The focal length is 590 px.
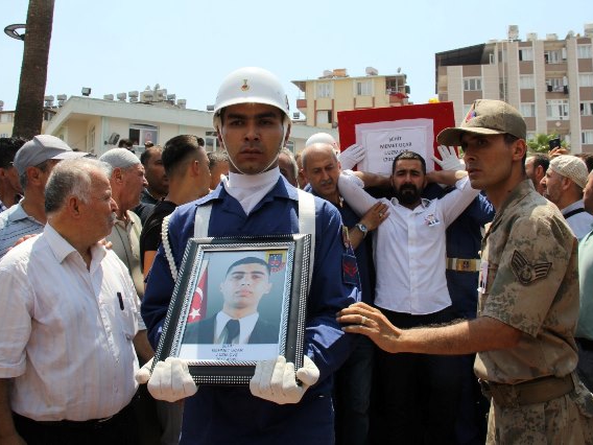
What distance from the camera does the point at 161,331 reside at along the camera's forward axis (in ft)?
7.93

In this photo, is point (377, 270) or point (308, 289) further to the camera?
point (377, 270)

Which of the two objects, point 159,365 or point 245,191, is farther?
point 245,191

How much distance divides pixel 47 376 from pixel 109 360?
0.32 meters

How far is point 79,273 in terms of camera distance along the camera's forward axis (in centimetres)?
334

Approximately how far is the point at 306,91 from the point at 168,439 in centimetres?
7277

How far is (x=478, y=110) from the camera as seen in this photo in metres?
3.19

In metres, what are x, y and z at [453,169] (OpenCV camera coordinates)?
(1.31, -0.44, 4.91)

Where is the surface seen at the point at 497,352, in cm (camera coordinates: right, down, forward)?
(103, 66, 301)

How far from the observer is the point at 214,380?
2109mm

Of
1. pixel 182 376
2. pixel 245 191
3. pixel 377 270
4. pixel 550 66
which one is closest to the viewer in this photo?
pixel 182 376

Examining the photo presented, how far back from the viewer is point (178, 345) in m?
2.24

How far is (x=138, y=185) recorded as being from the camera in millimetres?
5298

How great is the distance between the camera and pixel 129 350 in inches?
137

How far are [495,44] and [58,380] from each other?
7091 centimetres

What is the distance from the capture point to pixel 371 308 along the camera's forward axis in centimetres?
254

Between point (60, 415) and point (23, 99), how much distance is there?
25.1 feet

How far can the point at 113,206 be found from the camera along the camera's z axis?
3541 millimetres

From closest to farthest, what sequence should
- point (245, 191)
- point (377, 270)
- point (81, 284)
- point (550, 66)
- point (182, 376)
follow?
point (182, 376), point (245, 191), point (81, 284), point (377, 270), point (550, 66)

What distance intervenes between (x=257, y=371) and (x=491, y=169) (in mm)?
1800

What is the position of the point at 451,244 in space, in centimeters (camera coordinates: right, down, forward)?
(132, 19, 500)

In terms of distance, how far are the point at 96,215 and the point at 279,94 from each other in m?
1.41

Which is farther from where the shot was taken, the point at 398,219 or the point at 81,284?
the point at 398,219
